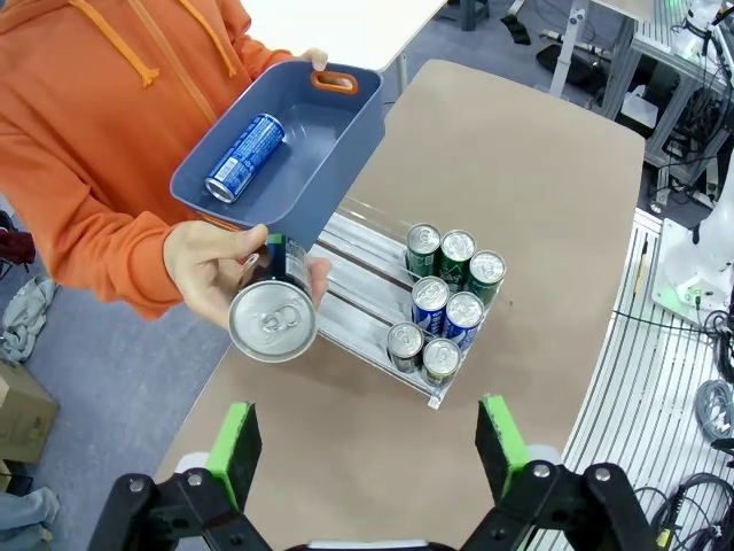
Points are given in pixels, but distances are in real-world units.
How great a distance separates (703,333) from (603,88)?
1.94 metres

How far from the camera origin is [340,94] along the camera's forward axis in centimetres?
58.7

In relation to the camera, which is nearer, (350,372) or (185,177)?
(185,177)

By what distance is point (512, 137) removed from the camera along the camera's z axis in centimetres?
84.3

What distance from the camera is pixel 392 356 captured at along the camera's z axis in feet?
1.91

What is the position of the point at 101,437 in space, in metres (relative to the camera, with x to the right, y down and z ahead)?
(-1.237, 0.737, 1.523)

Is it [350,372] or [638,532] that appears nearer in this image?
[638,532]

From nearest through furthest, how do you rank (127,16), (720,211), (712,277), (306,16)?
(127,16) → (720,211) → (712,277) → (306,16)

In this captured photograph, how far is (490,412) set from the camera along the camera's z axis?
0.13 meters

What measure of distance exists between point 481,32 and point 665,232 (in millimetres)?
2192

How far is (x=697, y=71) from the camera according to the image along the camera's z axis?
3.728 feet

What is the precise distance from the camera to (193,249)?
0.38 metres

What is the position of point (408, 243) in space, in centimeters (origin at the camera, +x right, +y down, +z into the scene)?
(5.8, -5.0, 60.4)

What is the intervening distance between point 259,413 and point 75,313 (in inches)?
70.84

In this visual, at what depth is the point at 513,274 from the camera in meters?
0.71

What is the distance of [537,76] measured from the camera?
216.4cm

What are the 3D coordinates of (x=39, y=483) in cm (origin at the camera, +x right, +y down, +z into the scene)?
(-168.8, 105.2, 142.2)

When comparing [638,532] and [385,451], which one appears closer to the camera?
[638,532]

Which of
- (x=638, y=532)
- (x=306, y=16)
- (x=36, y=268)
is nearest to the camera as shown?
(x=638, y=532)

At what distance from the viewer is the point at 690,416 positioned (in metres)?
0.67

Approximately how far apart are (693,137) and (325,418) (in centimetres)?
216.4

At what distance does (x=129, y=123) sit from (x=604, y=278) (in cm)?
83.1

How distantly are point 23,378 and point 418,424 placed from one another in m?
2.07
